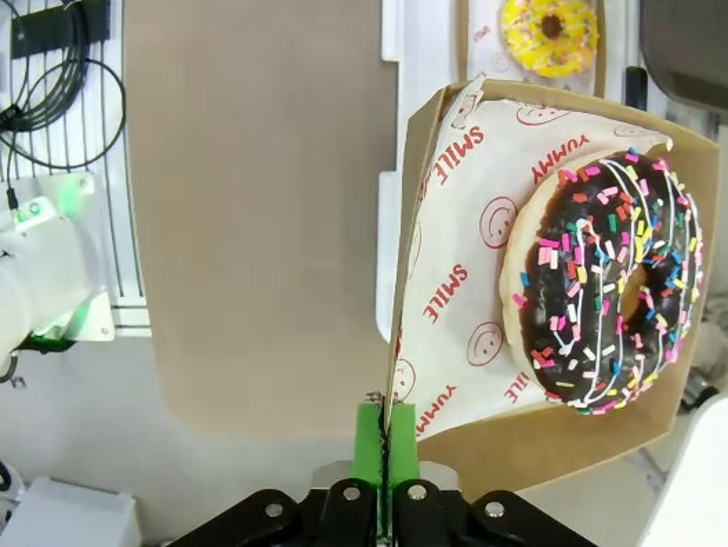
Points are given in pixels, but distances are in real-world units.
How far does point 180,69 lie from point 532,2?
1.069 feet

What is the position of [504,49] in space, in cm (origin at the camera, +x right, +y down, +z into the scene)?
(13.0, -20.9, 42.2)

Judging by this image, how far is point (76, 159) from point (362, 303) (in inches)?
16.69

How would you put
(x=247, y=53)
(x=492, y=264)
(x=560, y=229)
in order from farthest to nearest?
(x=247, y=53) > (x=492, y=264) > (x=560, y=229)

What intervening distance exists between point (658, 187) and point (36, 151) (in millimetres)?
692

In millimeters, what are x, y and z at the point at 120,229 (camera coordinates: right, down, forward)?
(-321, -61, 609)

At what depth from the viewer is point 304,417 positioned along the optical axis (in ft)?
1.80

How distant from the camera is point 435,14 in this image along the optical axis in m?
0.41

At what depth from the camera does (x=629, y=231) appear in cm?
17.2

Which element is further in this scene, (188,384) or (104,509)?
(104,509)

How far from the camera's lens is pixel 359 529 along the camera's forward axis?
0.09 metres

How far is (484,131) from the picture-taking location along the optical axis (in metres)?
0.18

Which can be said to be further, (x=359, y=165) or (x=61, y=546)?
(x=61, y=546)

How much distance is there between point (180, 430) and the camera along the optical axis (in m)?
1.57

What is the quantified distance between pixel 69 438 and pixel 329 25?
1761mm

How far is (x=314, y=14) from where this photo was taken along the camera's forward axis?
1.352 feet

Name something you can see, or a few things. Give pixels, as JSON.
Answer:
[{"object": "cardboard tray", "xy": [540, 441]}]

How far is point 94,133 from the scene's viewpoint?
0.57m
